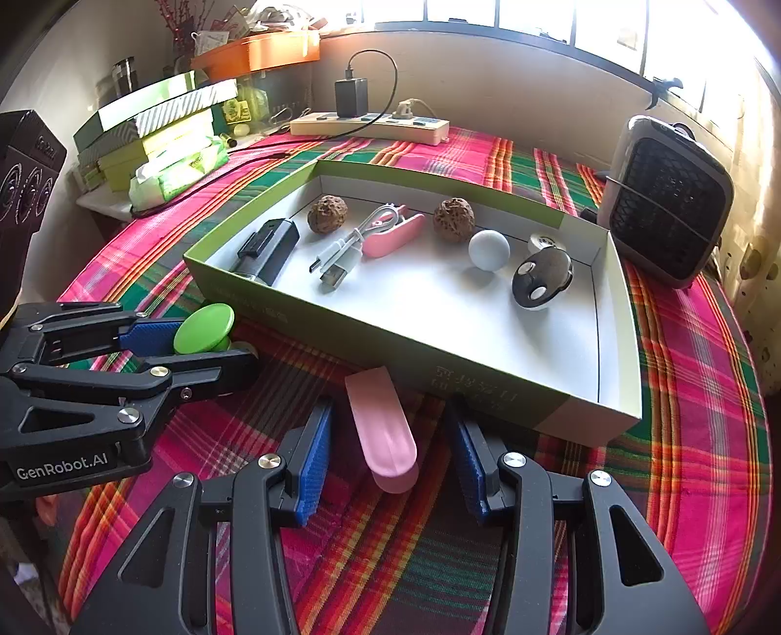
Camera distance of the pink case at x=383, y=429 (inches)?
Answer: 4 inches.
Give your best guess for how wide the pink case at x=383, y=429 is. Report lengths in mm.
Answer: 18 millimeters.
